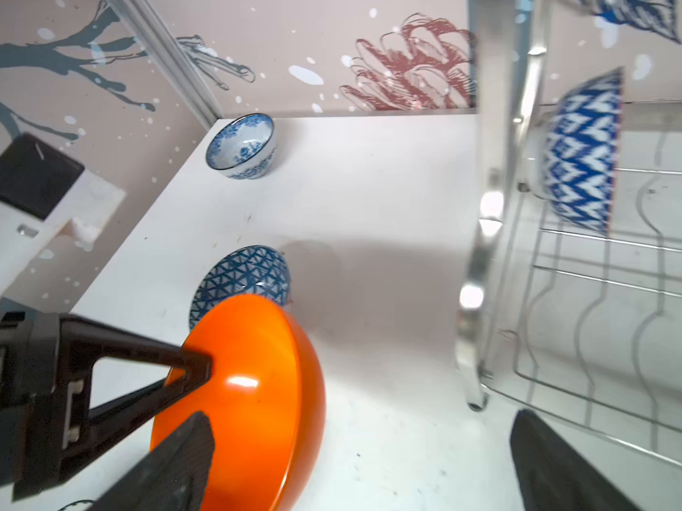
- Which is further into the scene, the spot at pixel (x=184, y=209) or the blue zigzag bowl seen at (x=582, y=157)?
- The farther one is the spot at pixel (x=184, y=209).
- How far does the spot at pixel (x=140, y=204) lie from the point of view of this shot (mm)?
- I'd say 658mm.
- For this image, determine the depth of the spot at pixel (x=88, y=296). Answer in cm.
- Depth: 53.2cm.
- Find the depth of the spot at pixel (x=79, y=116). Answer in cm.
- 55.2cm.
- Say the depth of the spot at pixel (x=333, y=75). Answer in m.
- I'd say 0.542m.
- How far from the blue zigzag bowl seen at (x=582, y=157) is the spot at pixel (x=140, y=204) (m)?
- Just about 0.714m.
